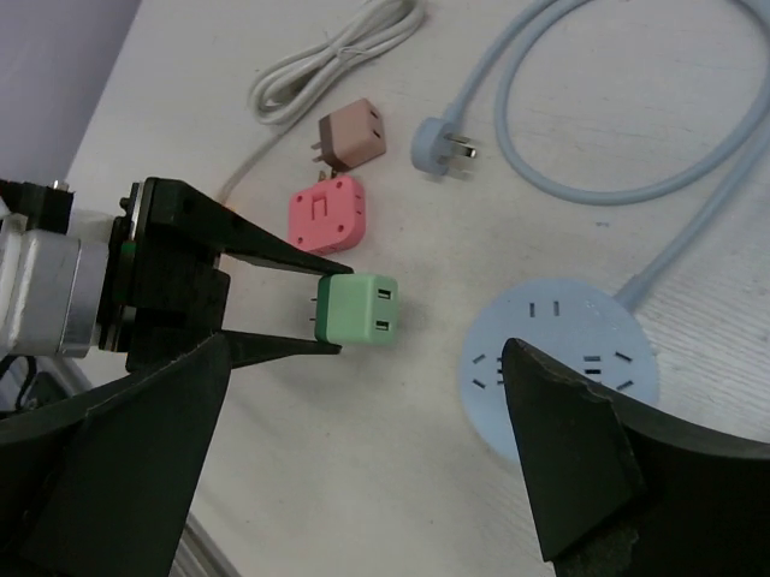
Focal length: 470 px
what move in the camera's directions, left/right, up/down and forward/back, gets the round blue socket at (566,317) to where the green plug at (356,309) is? I need it in cm. A rough figure will do. Answer: left by 11, up by 0, forward by 2
The pink plug at (327,213) doesn't move. Which way, right or left, does the round blue socket need to travel in the image to reach it? Answer: left
Fingers open to 11 centimeters. Is the green plug at (356,309) narrow enough for them? True or false? Answer: True
In comparison to the pink plug at (327,213), how is the round blue socket placed relative to the camera: farther or closer? Answer: closer
To get the green plug at (356,309) to the pink plug at (327,213), which way does it have to go in the frame: down or up? Answer: up
